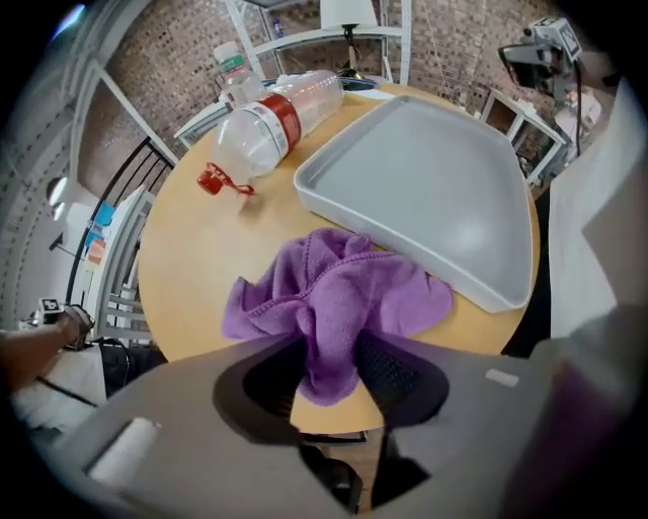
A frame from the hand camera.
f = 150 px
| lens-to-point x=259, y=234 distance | 175mm |
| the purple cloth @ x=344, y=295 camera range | 97mm |
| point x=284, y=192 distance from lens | 194mm |
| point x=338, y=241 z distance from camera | 119mm |
